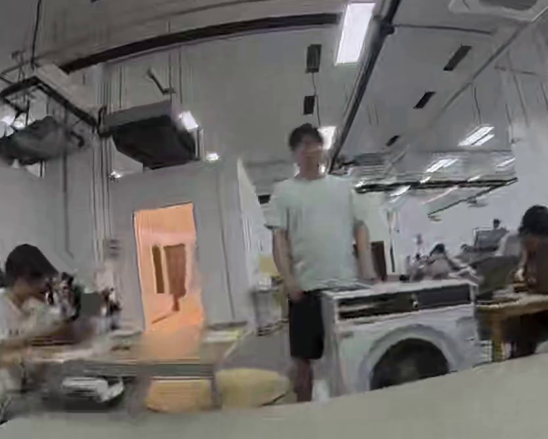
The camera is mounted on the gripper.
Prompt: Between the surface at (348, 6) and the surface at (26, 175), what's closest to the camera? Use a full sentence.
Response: Of the surface at (348, 6) and the surface at (26, 175), nearest the camera position is the surface at (348, 6).

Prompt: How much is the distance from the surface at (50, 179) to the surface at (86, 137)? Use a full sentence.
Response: The Euclidean distance from the surface at (50, 179) to the surface at (86, 137) measures 95 cm.

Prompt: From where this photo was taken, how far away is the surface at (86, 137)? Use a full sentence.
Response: Seen from the camera, the surface at (86, 137) lies at a depth of 595 cm.

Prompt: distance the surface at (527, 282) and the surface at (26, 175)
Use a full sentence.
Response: The distance from the surface at (527, 282) to the surface at (26, 175) is 637 cm.

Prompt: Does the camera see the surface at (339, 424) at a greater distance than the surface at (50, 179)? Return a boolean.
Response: False

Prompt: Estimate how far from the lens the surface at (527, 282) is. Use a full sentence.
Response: The estimated depth of the surface at (527, 282) from the camera is 149 cm.

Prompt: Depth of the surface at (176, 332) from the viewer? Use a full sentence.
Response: The range from the camera to the surface at (176, 332) is 155 cm.

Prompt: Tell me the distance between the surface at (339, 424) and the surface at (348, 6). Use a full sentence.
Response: Taking depth into account, the surface at (339, 424) and the surface at (348, 6) are 364 cm apart.

